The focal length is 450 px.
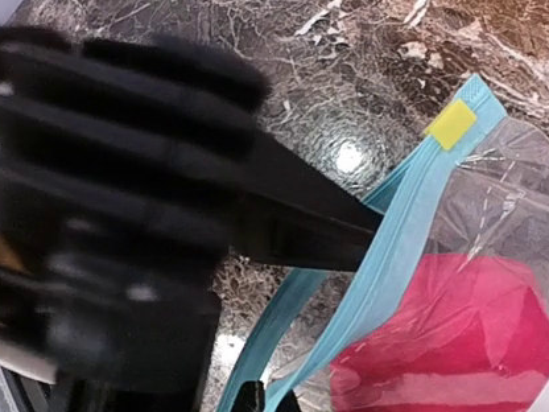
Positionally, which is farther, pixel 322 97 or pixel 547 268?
pixel 322 97

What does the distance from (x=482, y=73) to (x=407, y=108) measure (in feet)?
0.15

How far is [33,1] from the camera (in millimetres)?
475

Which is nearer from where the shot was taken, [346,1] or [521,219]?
[521,219]

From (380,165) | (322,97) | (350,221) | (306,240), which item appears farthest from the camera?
(322,97)

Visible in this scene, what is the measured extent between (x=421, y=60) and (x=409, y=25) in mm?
26

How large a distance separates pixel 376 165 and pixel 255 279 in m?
0.09

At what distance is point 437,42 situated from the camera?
0.770 ft

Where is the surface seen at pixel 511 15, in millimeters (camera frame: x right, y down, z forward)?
(137, -106, 218)

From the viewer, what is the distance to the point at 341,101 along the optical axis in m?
0.25

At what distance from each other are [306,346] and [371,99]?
13.8cm

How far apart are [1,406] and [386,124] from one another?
370 mm

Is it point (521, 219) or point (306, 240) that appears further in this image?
point (521, 219)

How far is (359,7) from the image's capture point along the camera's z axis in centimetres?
26.3

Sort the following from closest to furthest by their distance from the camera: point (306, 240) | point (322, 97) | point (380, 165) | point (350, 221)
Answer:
point (350, 221)
point (306, 240)
point (380, 165)
point (322, 97)

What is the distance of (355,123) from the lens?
245mm

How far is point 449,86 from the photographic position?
0.23 metres

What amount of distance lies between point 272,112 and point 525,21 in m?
0.16

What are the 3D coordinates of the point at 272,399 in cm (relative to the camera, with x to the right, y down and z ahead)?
(0.0, 3.9, 8.7)

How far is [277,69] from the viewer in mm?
278

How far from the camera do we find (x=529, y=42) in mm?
210

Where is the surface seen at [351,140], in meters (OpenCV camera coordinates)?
(0.042, -0.036, 0.244)

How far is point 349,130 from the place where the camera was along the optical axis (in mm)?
246
